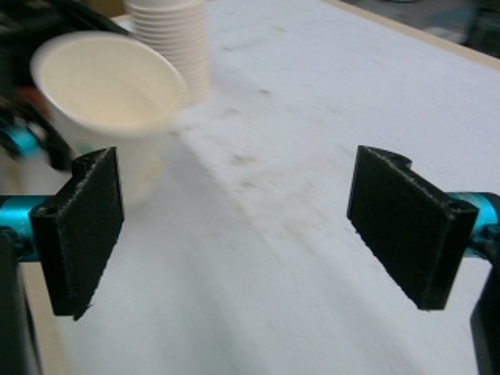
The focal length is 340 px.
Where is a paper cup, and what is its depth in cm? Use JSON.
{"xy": [108, 83], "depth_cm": 19.1}
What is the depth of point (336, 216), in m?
0.250
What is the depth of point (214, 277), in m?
0.221
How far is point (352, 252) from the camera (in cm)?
22.8
